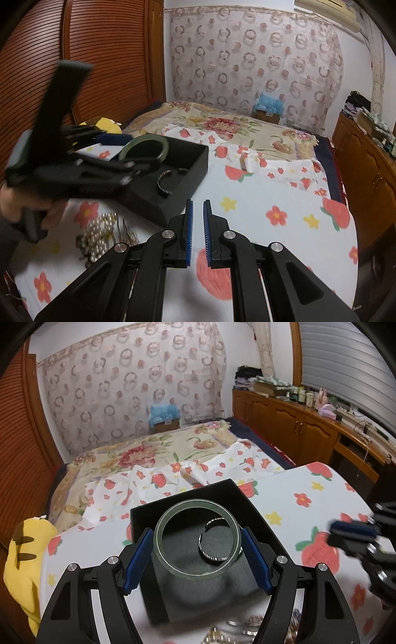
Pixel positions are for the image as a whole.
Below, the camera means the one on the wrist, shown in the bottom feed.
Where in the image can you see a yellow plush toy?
(27, 557)

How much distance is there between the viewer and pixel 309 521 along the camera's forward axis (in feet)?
0.621

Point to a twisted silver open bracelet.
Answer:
[213,540]

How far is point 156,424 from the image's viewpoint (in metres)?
1.587

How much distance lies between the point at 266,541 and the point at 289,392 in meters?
1.769

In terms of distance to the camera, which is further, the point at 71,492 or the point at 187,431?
the point at 187,431

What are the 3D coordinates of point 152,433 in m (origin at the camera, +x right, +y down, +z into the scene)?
(-0.570, -0.725, 1.770)

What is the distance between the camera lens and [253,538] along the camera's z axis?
0.322 ft

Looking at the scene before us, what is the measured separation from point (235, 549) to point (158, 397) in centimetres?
193.7

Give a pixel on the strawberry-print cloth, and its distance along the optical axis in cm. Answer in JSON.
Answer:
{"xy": [322, 495], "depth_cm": 22.2}

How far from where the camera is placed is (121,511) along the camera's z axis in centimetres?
53.1

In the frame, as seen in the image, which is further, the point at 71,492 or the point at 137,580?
the point at 71,492

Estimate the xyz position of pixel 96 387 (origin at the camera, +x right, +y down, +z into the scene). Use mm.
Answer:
(-1167, -1183, 1156)

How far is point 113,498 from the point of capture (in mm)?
635

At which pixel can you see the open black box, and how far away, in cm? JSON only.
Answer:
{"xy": [189, 522], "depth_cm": 19.7}

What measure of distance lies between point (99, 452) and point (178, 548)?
1.170 metres

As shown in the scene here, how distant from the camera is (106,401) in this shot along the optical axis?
132.1cm

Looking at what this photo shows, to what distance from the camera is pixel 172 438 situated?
3.505 ft

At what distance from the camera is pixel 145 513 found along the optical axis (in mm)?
168

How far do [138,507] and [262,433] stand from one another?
1767 mm

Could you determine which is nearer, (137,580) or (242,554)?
(137,580)
